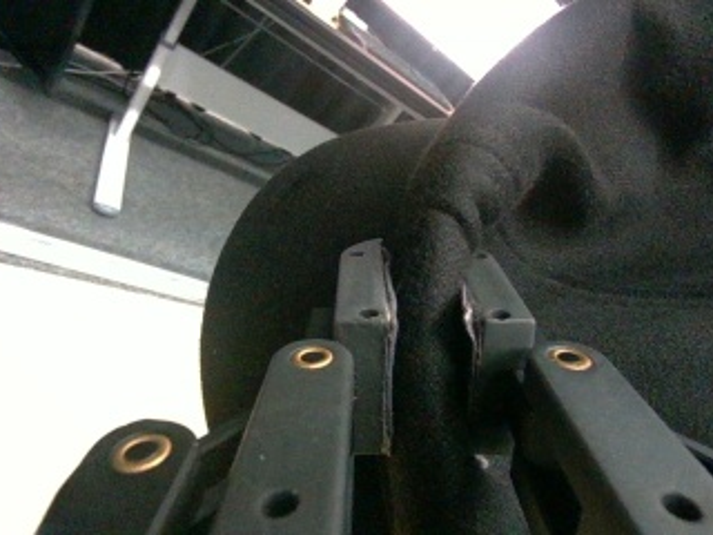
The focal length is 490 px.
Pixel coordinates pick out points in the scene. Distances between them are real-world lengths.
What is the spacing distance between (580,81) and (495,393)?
8.6cm

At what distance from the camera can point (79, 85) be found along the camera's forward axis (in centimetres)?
162.5

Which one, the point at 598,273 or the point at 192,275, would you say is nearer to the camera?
the point at 598,273

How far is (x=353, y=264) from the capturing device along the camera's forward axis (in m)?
0.10

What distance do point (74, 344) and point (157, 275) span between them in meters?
0.96

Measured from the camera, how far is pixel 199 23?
4.723 ft

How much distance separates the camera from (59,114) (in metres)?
1.48

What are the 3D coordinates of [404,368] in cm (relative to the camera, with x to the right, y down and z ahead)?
(0.8, 1.8, 8.4)

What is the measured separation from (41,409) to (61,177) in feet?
3.84

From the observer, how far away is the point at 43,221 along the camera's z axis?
1190 millimetres

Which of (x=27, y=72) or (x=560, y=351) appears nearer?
(x=560, y=351)

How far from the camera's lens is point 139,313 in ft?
1.50

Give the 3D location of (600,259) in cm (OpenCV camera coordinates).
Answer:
(7.3, -0.2, 14.2)

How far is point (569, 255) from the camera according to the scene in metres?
0.14

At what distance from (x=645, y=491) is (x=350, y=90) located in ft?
5.82

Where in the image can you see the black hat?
(611, 188)

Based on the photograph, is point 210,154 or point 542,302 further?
point 210,154

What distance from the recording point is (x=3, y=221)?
112.1 cm
